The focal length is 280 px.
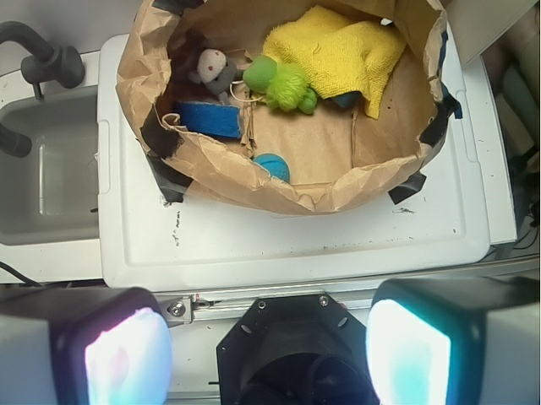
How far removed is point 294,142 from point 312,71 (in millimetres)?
69

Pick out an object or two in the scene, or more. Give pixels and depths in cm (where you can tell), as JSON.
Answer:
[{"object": "sponge", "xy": [206, 119], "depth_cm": 27.0}, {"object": "ball", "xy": [272, 164]}, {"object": "green plush", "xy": [281, 82], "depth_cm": 25.8}]

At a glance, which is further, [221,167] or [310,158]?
[310,158]

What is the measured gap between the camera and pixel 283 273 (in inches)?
11.07

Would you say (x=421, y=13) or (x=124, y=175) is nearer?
(x=421, y=13)

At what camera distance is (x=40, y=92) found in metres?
0.328

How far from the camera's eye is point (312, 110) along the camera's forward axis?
0.917ft

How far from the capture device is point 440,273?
0.894 feet

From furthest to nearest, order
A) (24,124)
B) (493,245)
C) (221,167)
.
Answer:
1. (24,124)
2. (493,245)
3. (221,167)

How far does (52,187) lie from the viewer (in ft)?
1.279

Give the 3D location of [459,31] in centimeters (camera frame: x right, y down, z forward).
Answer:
(22.1, -19.1, 27.6)

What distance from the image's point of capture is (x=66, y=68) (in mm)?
305

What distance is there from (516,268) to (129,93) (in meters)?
0.403

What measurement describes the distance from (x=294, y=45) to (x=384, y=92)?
103 mm

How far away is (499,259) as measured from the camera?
0.273m

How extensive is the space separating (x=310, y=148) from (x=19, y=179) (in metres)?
0.402

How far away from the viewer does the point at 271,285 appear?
284 millimetres

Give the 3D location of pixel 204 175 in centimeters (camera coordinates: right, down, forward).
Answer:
(-3.4, -2.0, 17.9)
